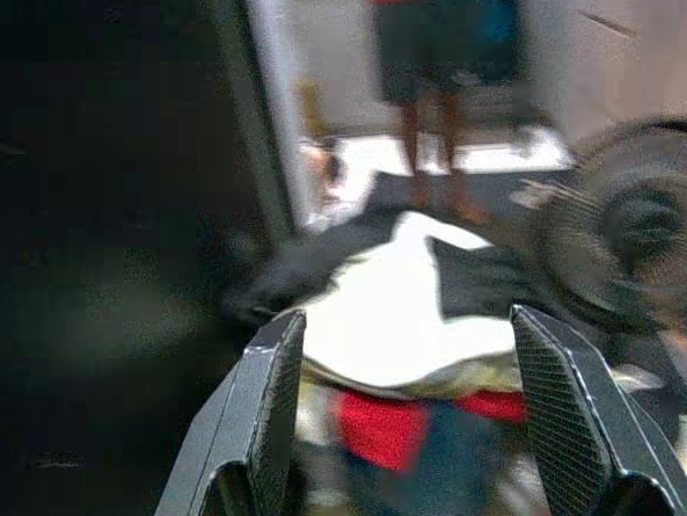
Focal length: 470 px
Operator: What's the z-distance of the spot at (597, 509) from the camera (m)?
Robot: The depth is 0.072 m.
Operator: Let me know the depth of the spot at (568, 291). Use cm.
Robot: Around 76.5 cm.
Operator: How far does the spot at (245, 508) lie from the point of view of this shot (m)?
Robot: I'd estimate 0.070 m.
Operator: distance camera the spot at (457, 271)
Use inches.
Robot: 19.7 in.
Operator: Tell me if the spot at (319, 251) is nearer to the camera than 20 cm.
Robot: No
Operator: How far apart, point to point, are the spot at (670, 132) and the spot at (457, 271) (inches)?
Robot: It's about 17.7 in.
